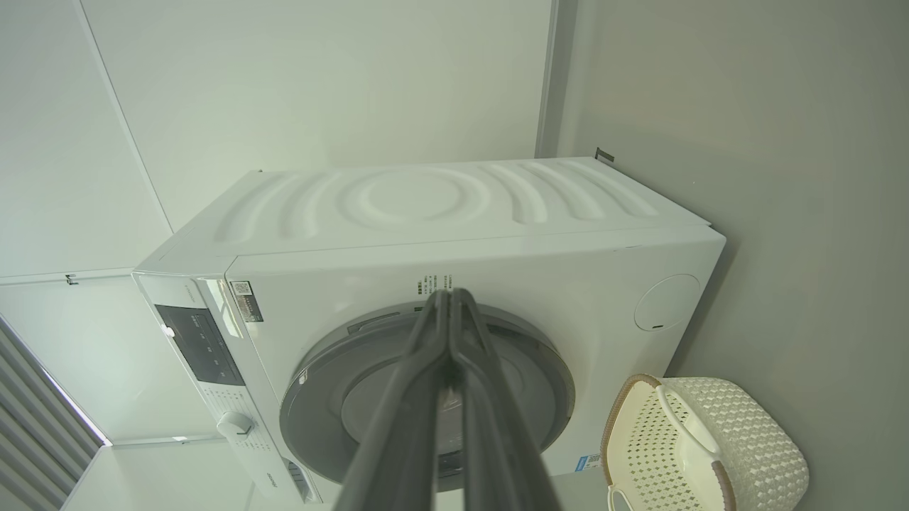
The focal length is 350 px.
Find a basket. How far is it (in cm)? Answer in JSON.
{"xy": [701, 453], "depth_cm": 40.2}
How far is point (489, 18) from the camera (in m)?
0.843
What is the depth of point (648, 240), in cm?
47.0
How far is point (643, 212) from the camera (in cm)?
54.4
